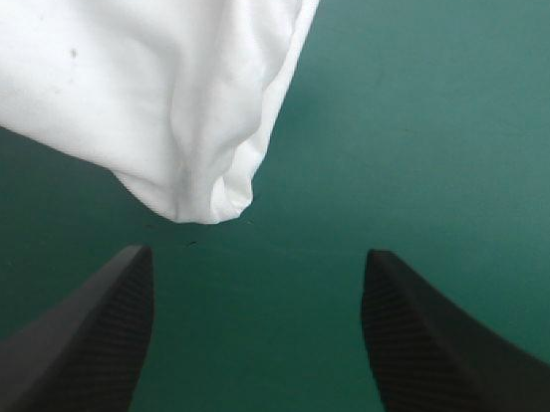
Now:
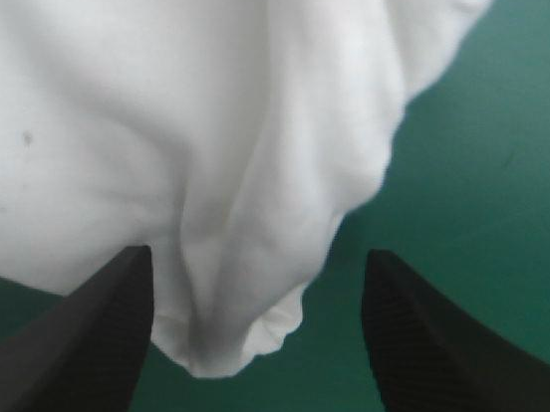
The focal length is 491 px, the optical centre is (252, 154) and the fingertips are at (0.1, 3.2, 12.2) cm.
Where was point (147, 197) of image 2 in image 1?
[150, 94]
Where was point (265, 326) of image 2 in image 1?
[226, 189]
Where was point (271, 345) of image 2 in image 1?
[231, 210]
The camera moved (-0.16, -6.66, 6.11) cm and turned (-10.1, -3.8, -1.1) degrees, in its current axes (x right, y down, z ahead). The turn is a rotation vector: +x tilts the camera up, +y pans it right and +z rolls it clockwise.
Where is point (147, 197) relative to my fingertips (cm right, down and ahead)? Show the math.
Match in image 1: (150, 94)
Lens distortion: small
Without the rotation = (150, 94) rotated by (10.1, 3.8, 1.1) degrees = (182, 3)
Shift in y = 3 − 197 = -194 px
Pixels from centre = 3 − 154 = -151 px
Depth = (focal length × move down − pixels from centre × move ahead) ÷ shift = (491 × (-6.66) − (-151) × 6.11) ÷ (-194) = (-3270.06 − (-922.61)) ÷ (-194) = -2347.45 ÷ (-194) = 12.1 cm
Right of the camera = (x − centre x) × depth ÷ focal length = (147 − 252) × 12.1 ÷ 491 = -2.6 cm
Down from the camera = (y − centre y) × depth ÷ focal length = (197 − 154) × 12.1 ÷ 491 = 1.1 cm
Offset = (right, down, depth) − fingertips = (-2.6, 1.1, 12.1) − (0.1, 3.2, 12.2) = (-2.7, -2.1, -0.1) cm
Between the fingers? no
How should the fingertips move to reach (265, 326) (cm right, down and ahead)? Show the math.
Match in image 1: (226, 189)
Lens distortion: small
Without the rotation = (226, 189) rotated by (10.1, 3.8, 1.1) degrees = (259, 102)
Shift in y = 102 − 326 = -224 px
Pixels from centre = 102 − 154 = -52 px
Depth = (focal length × move down − pixels from centre × move ahead) ÷ shift = (491 × (-6.66) − (-52) × 6.11) ÷ (-224) = (-3270.06 − (-317.72)) ÷ (-224) = -2952.34 ÷ (-224) = 13.2 cm
Right of the camera = (x − centre x) × depth ÷ focal length = (265 − 252) × 13.2 ÷ 491 = 0.3 cm
Down from the camera = (y − centre y) × depth ÷ focal length = (326 − 154) × 13.2 ÷ 491 = 4.6 cm
Offset = (right, down, depth) − fingertips = (0.3, 4.6, 13.2) − (0.1, 3.2, 12.2) = (0.2, 1.4, 1.0) cm
Between the fingers? maybe
